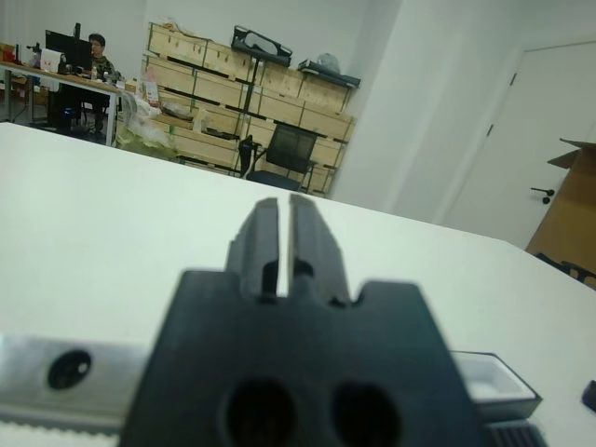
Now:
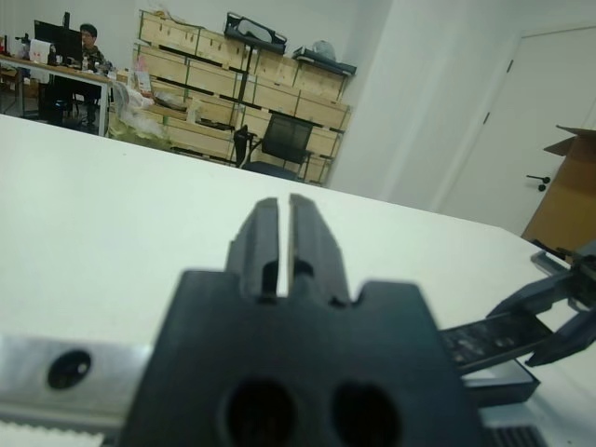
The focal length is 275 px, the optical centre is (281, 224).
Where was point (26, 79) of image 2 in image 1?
[36, 87]
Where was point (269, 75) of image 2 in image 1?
[274, 87]
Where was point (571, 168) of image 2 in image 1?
[575, 181]
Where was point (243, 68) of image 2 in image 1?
[249, 79]
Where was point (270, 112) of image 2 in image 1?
[275, 122]
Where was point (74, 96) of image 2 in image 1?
[83, 104]
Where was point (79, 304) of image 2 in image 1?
[92, 315]
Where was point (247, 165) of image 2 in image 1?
[251, 174]
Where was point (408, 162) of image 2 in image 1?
[411, 173]
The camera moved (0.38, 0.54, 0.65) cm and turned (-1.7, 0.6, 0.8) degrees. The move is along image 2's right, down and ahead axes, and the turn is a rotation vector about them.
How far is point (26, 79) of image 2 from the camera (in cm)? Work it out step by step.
Match in image 1: (36, 87)
Lens distortion: too large to triangulate
Depth: about 295.8 cm
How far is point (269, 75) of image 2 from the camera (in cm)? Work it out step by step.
Match in image 1: (274, 87)
Lens distortion: small
With the camera's turn undone = (274, 87) rotated by (1.7, -0.6, -0.8) degrees = (269, 77)
Parallax in y = 77 - 75 = 2 px, too small to triangulate
Depth: about 242.9 cm
